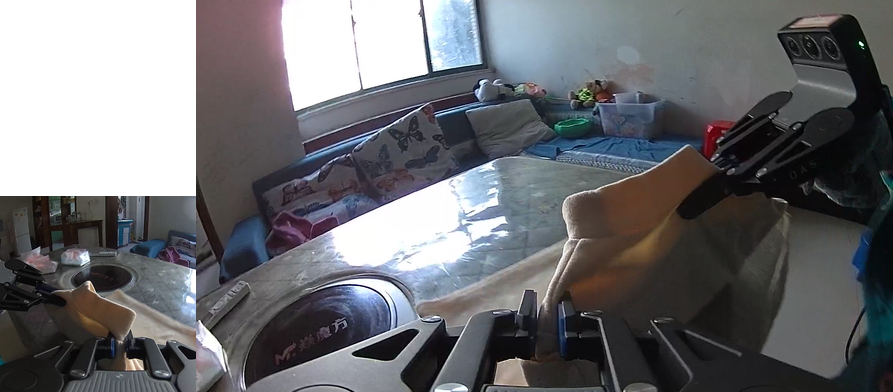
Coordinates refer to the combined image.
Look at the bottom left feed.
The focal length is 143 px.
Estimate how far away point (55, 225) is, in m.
2.22
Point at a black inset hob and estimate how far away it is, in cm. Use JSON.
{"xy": [102, 277], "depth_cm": 55.4}
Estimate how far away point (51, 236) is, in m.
3.48
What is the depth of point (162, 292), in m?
0.46
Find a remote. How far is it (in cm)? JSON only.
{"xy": [103, 253], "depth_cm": 76.4}
